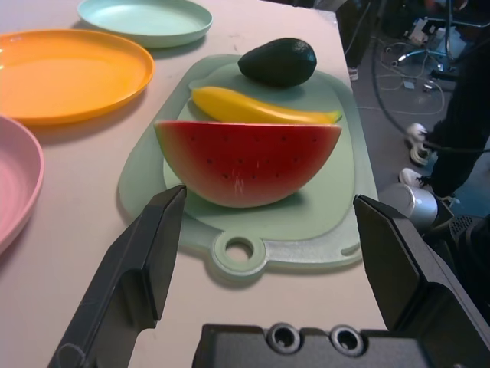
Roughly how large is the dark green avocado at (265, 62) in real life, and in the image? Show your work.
Physical size ≈ 9.3 cm
Endpoints: (238, 62), (316, 62)
Size in pixels = 316 - 238 = 78 px
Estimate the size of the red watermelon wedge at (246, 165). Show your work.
Physical size ≈ 10.5 cm
Endpoints: (168, 163), (321, 167)
Size in pixels = √((321 - 168)² + (167 - 163)²) = 153 px
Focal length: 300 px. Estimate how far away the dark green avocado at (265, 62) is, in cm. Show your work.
Distance from the camera = focal length · physical size / size in pixels = 300 · 9.3 / 78 = 35.8 cm
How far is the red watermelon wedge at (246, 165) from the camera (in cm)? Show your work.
Distance from the camera = focal length · physical size / size in pixels = 300 · 10.5 / 153 = 20.6 cm
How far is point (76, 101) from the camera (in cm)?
29.8
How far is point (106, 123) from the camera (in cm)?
28.1
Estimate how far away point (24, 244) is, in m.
0.183
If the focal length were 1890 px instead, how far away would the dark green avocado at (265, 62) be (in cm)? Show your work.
Distance from the camera = focal length · physical size / size in pixels = 1890 · 9.3 / 78 = 225.3 cm
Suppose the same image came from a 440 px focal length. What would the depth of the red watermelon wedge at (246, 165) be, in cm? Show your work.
Distance from the camera = focal length · physical size / size in pixels = 440 · 10.5 / 153 = 30.2 cm
